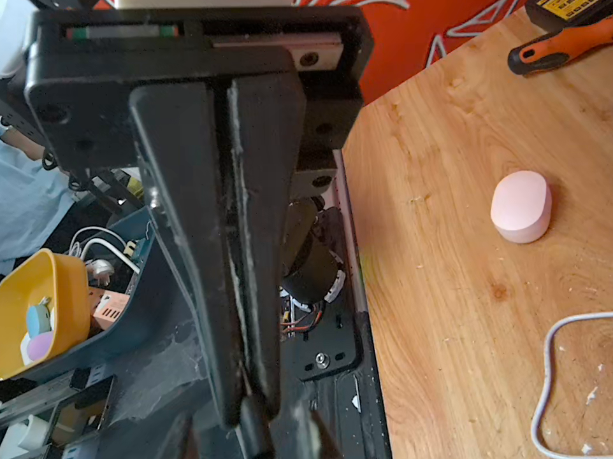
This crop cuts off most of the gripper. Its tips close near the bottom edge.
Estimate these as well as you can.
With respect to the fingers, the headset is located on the right.
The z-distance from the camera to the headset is 36 centimetres.
